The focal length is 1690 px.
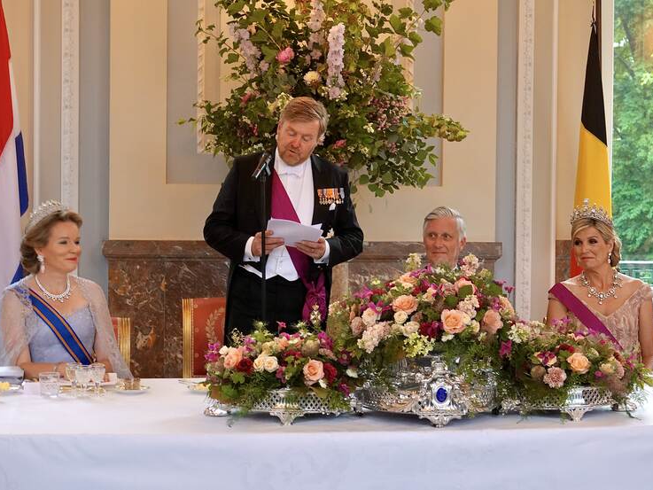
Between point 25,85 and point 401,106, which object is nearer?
point 401,106

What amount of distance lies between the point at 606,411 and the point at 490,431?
0.58 m

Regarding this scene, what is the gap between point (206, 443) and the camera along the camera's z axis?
4.06 m

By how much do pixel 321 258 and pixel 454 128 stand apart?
4.33 feet

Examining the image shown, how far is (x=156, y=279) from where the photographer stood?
9350mm

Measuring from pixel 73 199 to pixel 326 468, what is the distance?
5.51 meters

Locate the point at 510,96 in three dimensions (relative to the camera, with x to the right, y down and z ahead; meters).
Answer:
(1.09, -0.88, 9.94)

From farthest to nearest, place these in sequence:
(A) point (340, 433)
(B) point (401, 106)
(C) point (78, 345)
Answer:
(B) point (401, 106)
(C) point (78, 345)
(A) point (340, 433)

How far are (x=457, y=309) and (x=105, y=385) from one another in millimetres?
1446

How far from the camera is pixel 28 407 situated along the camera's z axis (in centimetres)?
467

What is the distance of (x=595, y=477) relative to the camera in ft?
13.8

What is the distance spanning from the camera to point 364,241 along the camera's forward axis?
950cm

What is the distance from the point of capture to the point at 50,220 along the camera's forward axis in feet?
21.9

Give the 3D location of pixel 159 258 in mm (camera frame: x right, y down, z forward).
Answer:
(-925, 73, 9330)

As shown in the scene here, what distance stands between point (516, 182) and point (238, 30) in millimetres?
2990

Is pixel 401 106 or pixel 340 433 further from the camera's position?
pixel 401 106

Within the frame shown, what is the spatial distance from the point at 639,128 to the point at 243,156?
209 inches

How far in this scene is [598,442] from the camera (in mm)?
4241

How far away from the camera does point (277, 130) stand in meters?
6.67

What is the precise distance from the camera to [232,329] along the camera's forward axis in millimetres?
6848

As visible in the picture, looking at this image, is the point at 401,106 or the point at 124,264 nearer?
the point at 401,106

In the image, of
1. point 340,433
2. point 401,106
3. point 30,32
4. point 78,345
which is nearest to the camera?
point 340,433

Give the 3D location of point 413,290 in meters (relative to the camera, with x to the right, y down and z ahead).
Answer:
(0.23, 0.12, 4.39)
